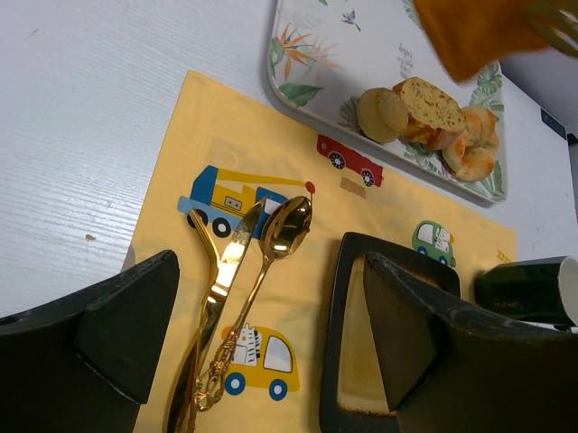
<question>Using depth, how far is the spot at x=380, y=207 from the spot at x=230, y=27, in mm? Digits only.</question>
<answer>265</answer>
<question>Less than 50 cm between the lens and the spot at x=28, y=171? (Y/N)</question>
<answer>Y</answer>
